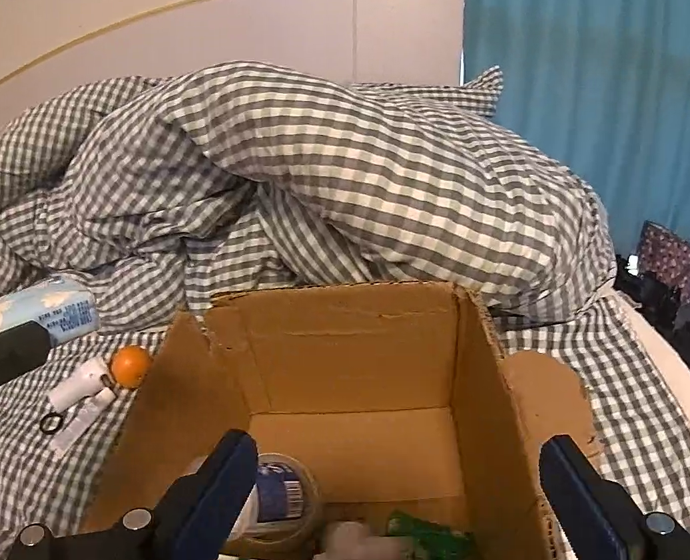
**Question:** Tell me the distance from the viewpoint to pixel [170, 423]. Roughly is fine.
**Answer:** Looks like 11 inches.

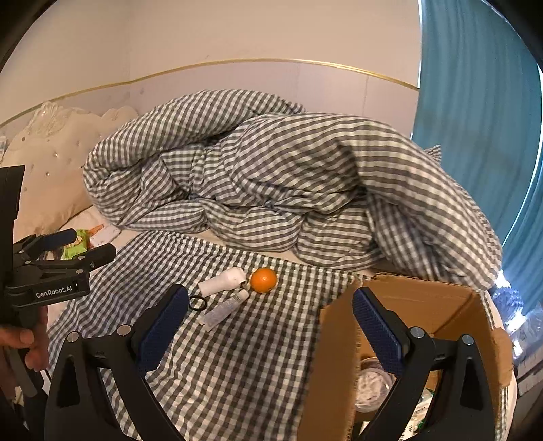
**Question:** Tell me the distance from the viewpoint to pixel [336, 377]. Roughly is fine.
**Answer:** Looks like 7 inches.

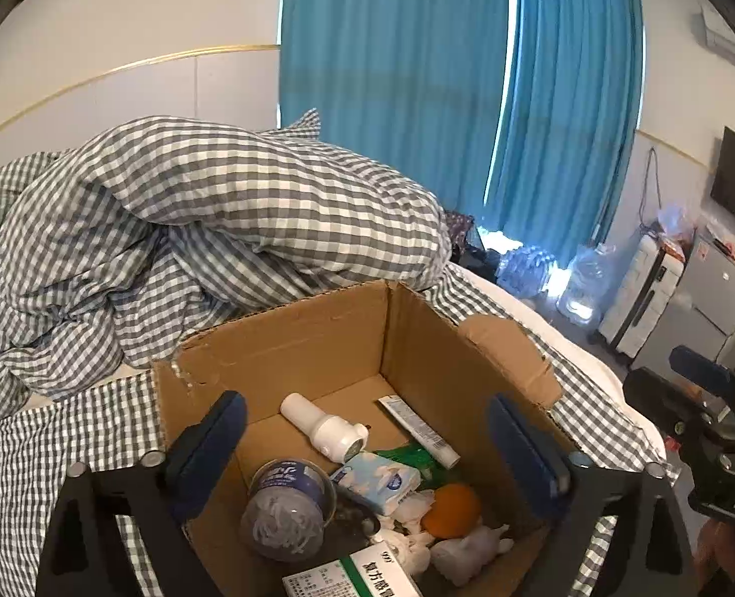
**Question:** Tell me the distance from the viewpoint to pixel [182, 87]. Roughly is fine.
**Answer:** Looks like 31 inches.

